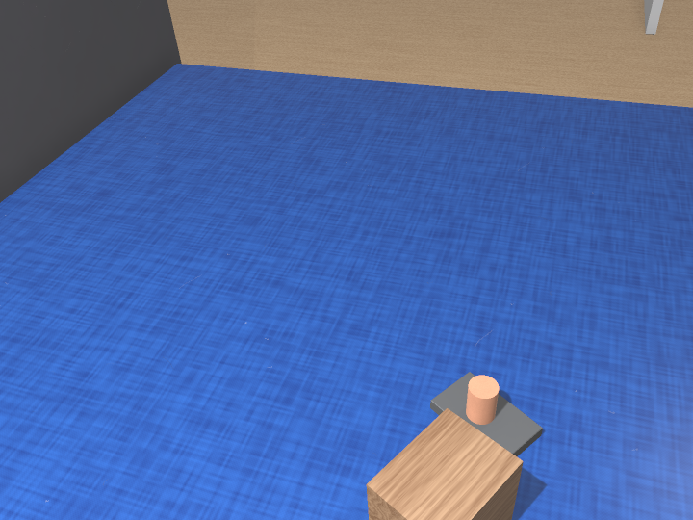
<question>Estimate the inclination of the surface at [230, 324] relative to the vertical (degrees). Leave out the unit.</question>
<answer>90</answer>
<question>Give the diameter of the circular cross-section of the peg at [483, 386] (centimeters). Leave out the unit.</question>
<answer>2.2</answer>
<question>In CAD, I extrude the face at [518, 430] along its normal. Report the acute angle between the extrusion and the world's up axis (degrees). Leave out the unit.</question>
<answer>0</answer>
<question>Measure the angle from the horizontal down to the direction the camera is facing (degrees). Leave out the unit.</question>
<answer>39</answer>
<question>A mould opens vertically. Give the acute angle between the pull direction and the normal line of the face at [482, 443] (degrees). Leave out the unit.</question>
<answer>0</answer>
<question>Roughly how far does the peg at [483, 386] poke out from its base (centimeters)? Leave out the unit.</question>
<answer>3.0</answer>
